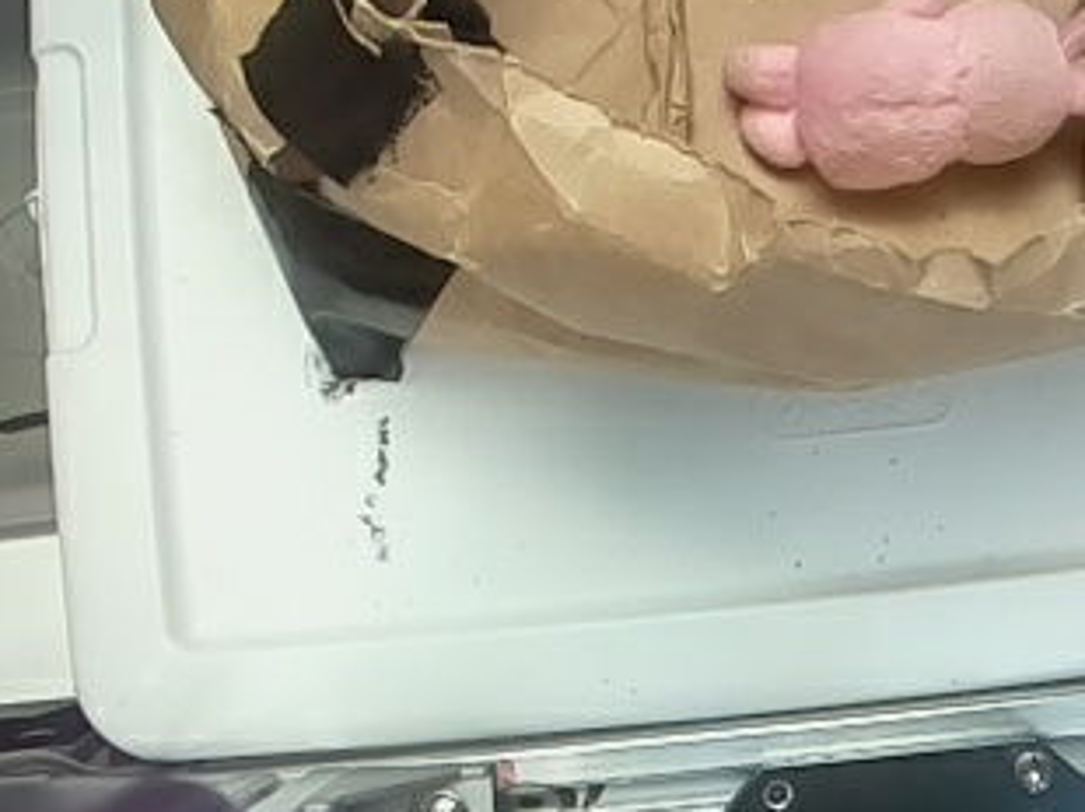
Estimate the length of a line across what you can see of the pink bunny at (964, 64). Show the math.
Physical size ≈ 3.6 cm
Opposite edges: (952, 9), (986, 162)
Size in the image = √((986 − 952)² + (162 − 9)²) = 157 px
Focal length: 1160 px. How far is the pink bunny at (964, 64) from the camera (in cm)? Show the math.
Depth = focal length × physical size / size in the image = 1160 × 3.6 / 157 = 26.6 cm
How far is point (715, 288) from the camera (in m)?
0.172
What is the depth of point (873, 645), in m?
0.288
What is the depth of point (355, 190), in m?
0.192
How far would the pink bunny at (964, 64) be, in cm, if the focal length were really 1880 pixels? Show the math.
Depth = focal length × physical size / size in the image = 1880 × 3.6 / 157 = 43.1 cm
